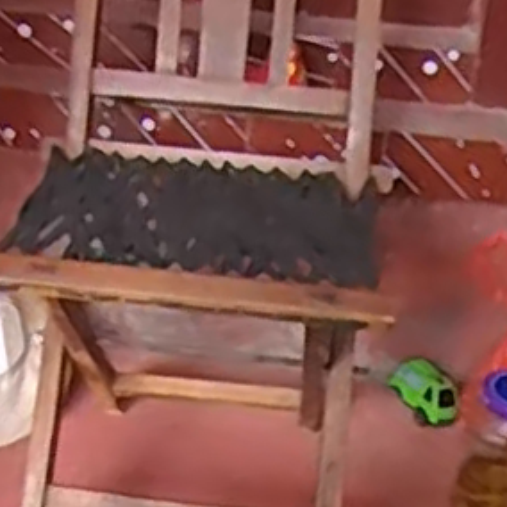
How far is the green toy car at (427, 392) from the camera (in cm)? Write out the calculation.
Edge pixels: (401, 360), (453, 423)
True size ≈ 10.1 cm
Size in pixels = sqrt((453 - 401)^2 + (423 - 360)^2) = 82 px
Focal length ≈ 1090 px
Distance from the camera = focal length * true size / size in pixels = 1090 * 10.1 / 82 = 134.3 cm
